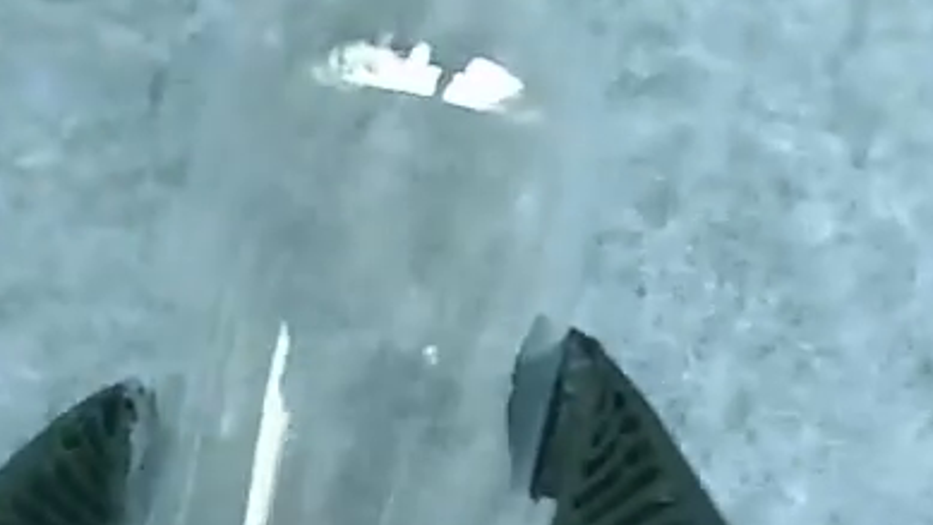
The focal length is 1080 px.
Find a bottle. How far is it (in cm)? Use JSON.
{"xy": [363, 264], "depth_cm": 12.9}
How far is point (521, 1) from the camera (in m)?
0.125
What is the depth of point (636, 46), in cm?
12.7
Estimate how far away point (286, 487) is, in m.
0.127
